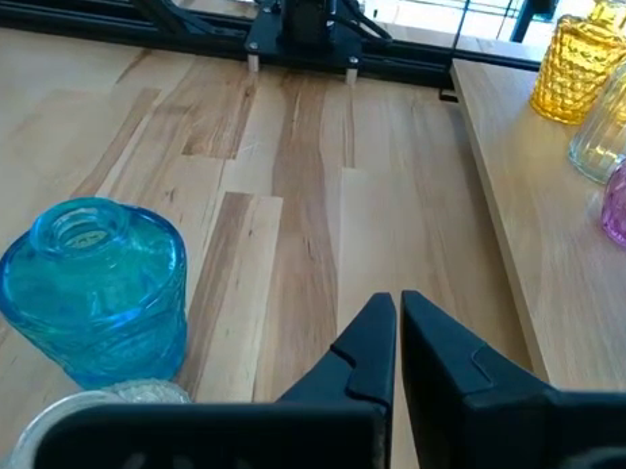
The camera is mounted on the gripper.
how far away is the blue vase located at (91, 289) from the camera in this shot
(in inches)
7.0 inches

If I drew a straight line from the surface at (31, 169) to the surface at (123, 457), how long would it be in inches?
14.5 inches

Estimate depth: the surface at (31, 169). (in inches)
13.6 inches

Can you tell me which is farther away, the surface at (227, 37) or the surface at (578, 280)?
the surface at (227, 37)

Check if the surface at (26, 245) is closer to camera than the surface at (123, 457). (Y/N)
N

Say how far the blue vase located at (91, 289) is from the surface at (578, 280). (in inches)
10.0 inches

how about the surface at (376, 116), is it farther than 14 inches from the camera
(Y/N)
Y

